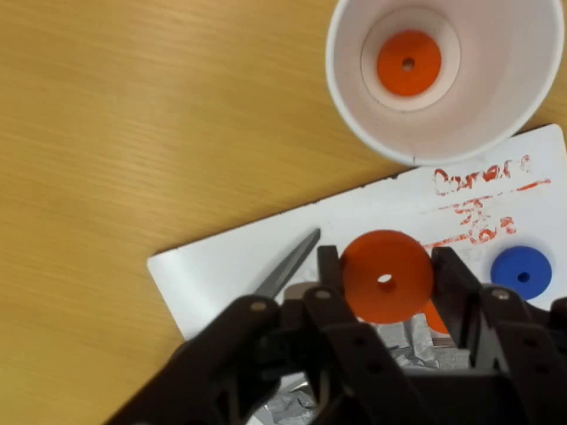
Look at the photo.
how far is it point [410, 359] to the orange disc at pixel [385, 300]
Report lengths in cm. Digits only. 18
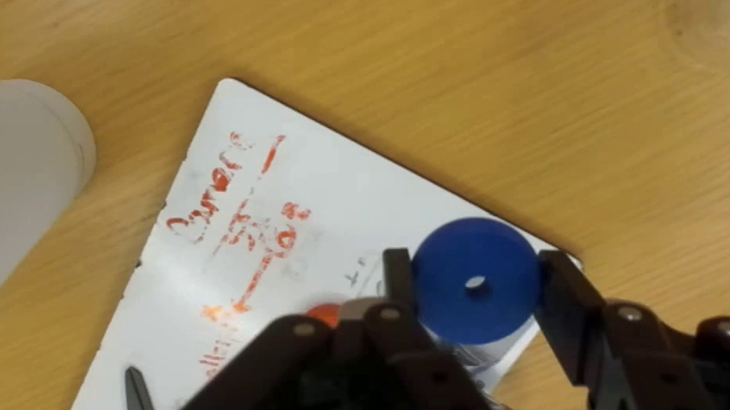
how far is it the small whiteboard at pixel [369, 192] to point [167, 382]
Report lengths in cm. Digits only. 16
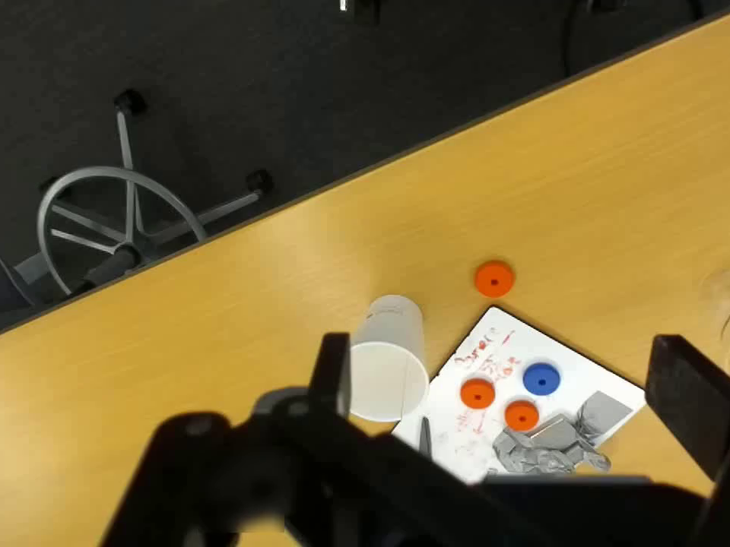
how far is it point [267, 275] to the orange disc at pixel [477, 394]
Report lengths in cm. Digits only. 26
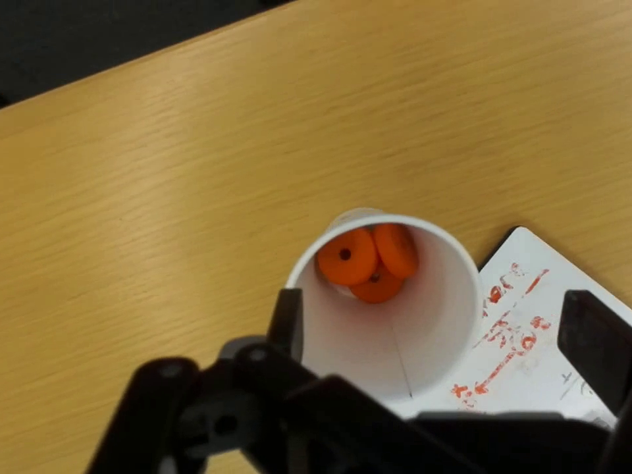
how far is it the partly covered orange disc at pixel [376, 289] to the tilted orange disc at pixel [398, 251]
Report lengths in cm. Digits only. 3
